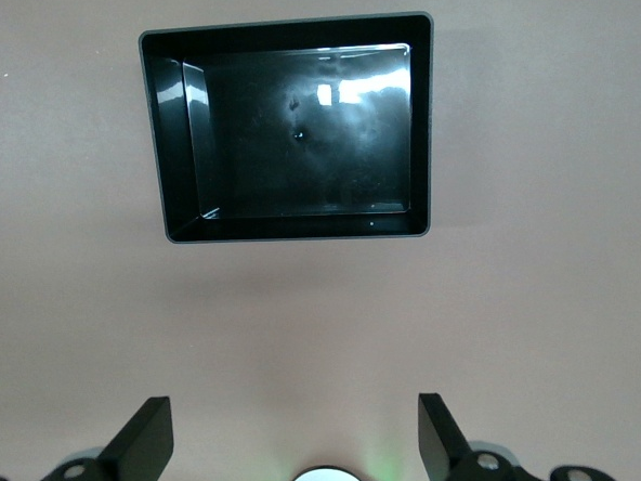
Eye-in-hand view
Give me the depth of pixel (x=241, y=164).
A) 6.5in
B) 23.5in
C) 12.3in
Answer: B)
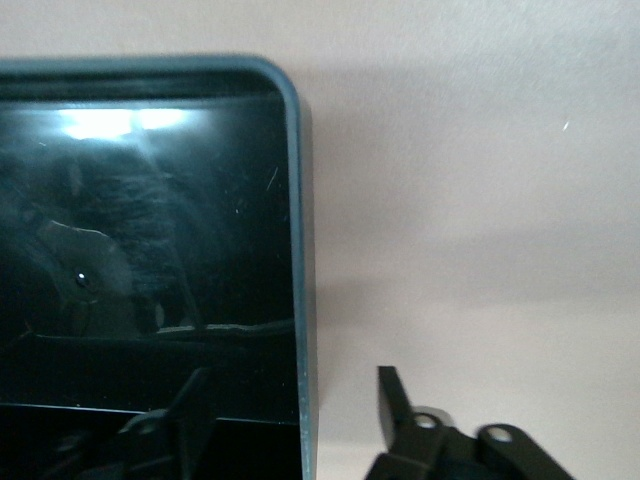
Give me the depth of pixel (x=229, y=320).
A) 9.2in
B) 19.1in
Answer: A)
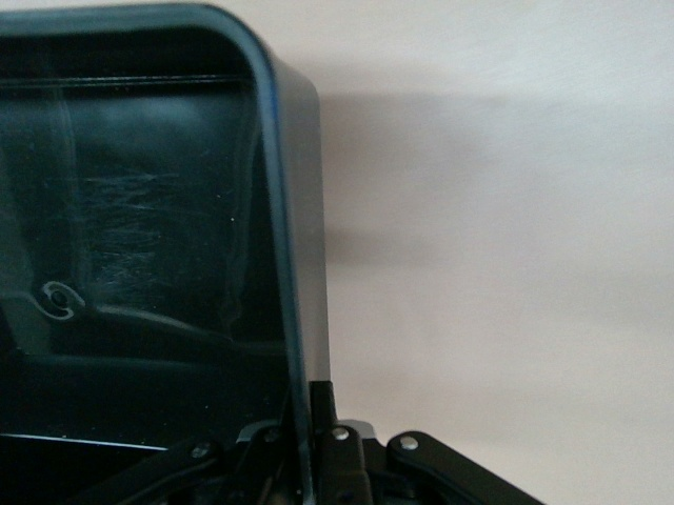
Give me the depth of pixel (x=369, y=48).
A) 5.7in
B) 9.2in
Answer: B)
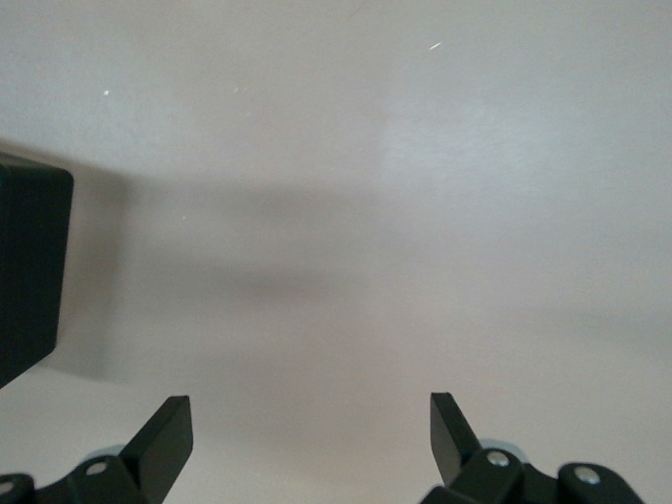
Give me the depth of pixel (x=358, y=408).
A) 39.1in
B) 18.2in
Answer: B)
